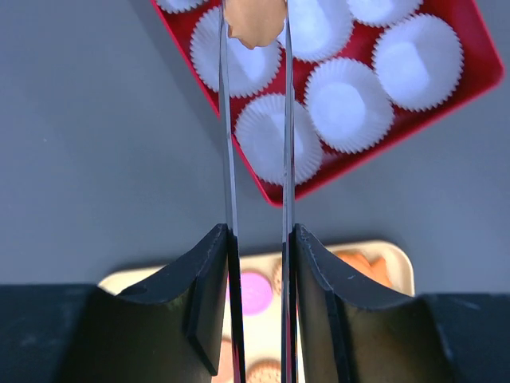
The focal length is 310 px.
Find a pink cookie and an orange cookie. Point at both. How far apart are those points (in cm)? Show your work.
Pink cookie: at (256, 286), depth ≈ 29.8 cm
Orange cookie: at (263, 370), depth ≈ 30.4 cm
Gap in the image plane ≈ 8.5 cm
Depth gap = 30.4 - 29.8 = 0.6 cm
Straight-line distance = sqrt(gap in the image plane^2 + depth gap^2) = sqrt(8.5^2 + 0.6^2) = 8.5 cm
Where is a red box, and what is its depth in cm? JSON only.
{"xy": [484, 71], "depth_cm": 23.6}
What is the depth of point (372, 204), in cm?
29.6
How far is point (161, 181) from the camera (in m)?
0.294
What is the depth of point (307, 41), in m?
0.270
